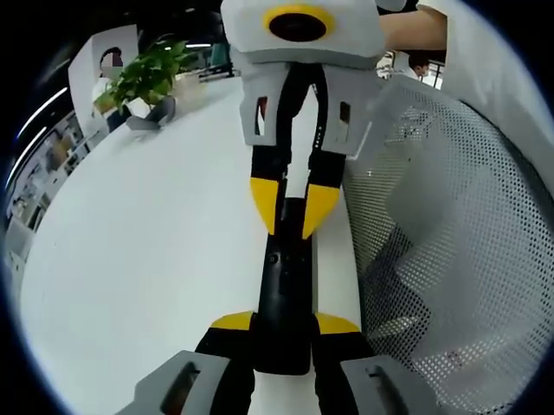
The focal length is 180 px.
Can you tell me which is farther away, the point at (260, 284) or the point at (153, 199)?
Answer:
The point at (153, 199)
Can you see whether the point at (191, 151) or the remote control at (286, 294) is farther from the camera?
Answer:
The point at (191, 151)
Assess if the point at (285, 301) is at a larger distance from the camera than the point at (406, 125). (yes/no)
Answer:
No
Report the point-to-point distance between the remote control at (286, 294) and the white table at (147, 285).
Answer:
Approx. 0.137 metres
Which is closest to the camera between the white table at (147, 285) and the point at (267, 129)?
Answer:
The point at (267, 129)
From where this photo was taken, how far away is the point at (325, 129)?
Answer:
Approx. 0.101 metres
